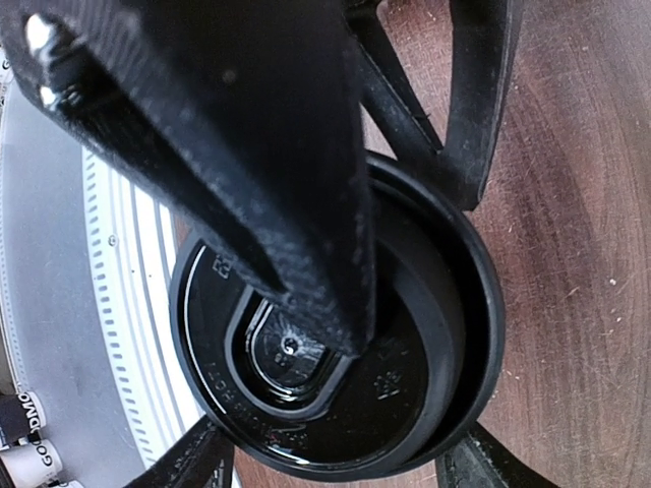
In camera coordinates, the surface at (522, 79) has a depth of 15.6 centimeters.
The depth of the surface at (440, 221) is 6.5 centimeters.
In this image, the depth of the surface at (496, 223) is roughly 16.5 centimeters.
